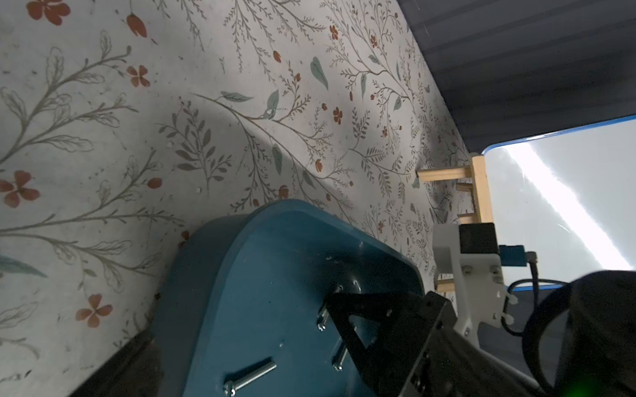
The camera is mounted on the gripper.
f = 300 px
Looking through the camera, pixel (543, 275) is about 466 mm away.
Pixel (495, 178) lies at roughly 437 mm from the camera.
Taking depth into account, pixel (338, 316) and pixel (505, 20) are 486 mm apart.
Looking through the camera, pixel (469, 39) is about 510 mm away.
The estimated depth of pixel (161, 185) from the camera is 162 mm.
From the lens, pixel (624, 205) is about 417 mm away.
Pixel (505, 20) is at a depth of 469 mm.
